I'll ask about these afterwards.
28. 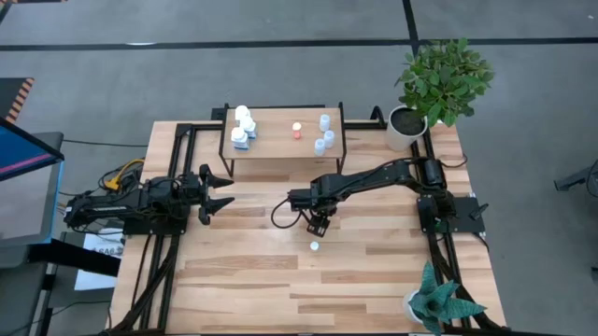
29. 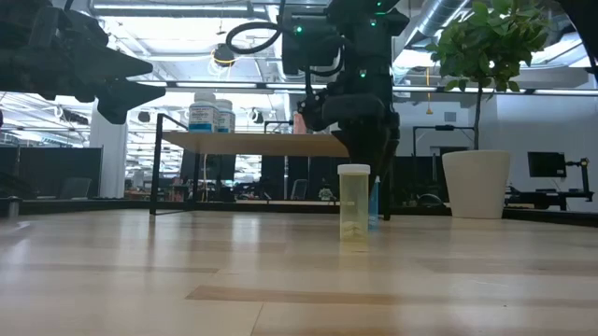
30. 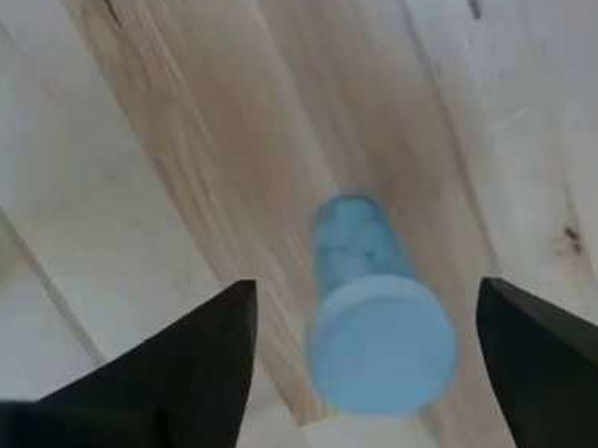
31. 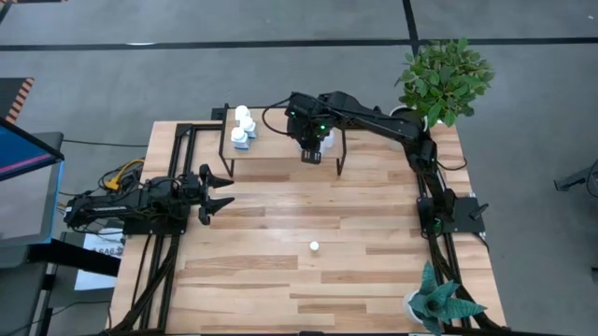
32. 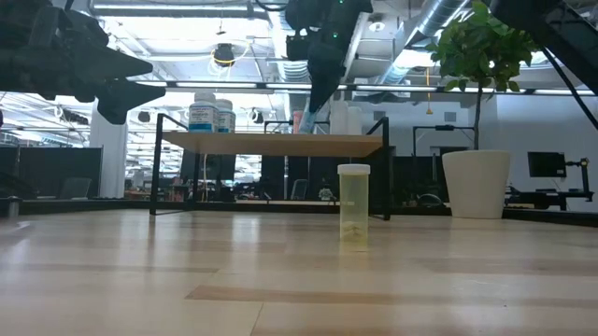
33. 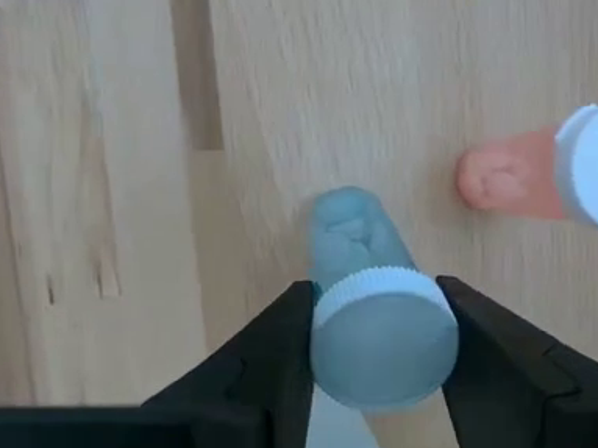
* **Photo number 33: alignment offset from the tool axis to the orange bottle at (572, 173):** 4 cm right, 3 cm up
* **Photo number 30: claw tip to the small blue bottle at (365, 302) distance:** 3 cm
